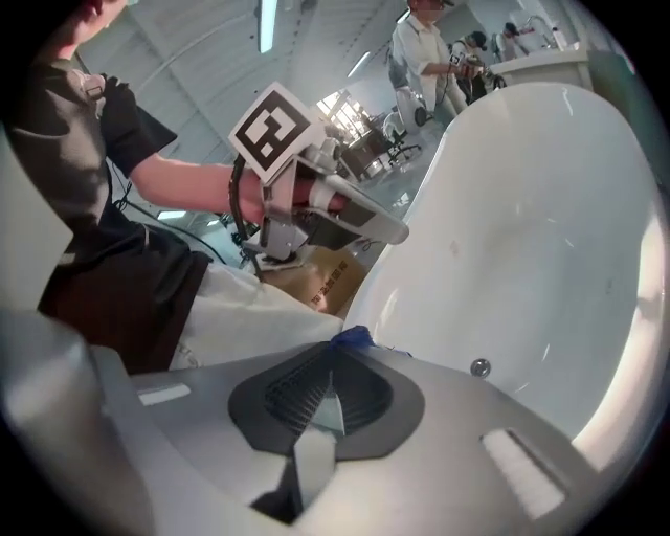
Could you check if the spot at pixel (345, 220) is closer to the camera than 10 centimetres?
no
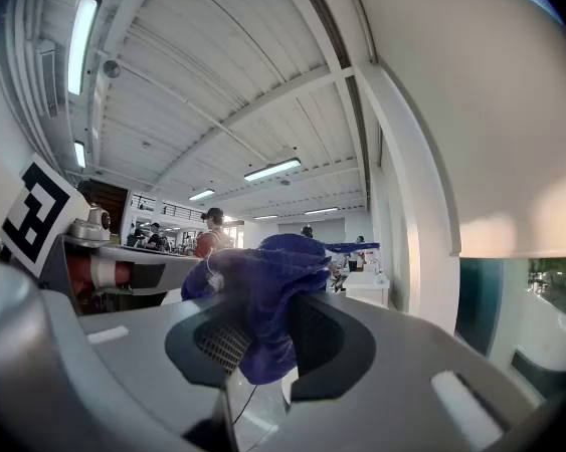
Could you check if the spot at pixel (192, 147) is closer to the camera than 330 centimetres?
yes
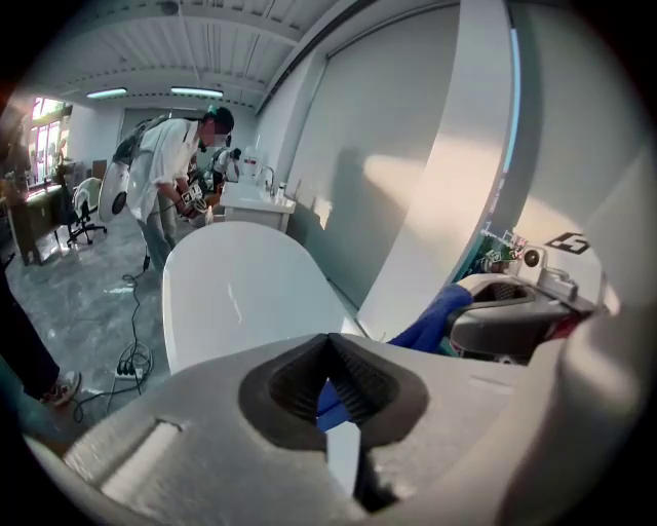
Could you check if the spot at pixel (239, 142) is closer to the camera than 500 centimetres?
yes
